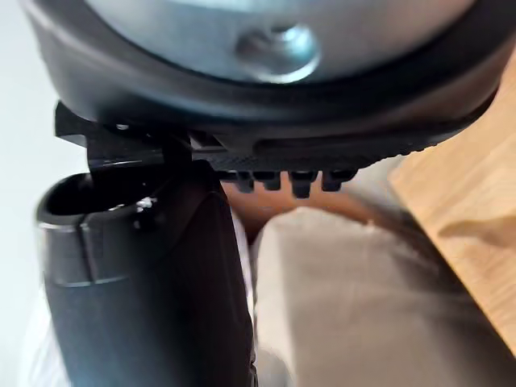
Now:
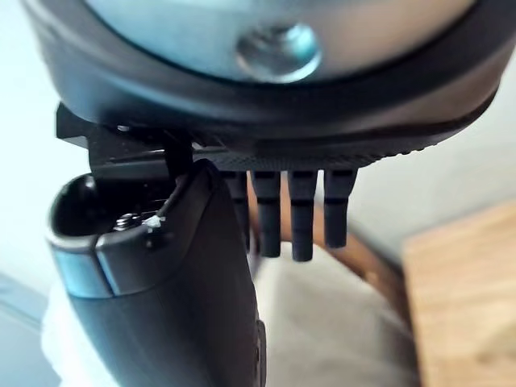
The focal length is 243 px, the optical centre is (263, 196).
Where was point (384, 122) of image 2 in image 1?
on the gripper
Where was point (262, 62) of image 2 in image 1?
moved
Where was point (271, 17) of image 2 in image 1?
moved
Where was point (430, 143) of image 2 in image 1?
on the gripper
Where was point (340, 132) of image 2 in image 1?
on the gripper
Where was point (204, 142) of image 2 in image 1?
on the gripper
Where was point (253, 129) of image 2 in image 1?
on the gripper
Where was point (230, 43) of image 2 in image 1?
moved
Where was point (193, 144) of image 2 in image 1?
on the gripper
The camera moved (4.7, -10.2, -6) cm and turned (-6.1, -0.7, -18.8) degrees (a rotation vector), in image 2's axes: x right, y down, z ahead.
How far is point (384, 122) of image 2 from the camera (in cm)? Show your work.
Same point in image 1: it moves with the camera, so can't triangulate
Estimated depth ≈ 5.8 cm
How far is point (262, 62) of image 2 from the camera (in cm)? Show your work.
Same point in image 1: it moved, so can't triangulate
Estimated depth ≈ 4.8 cm
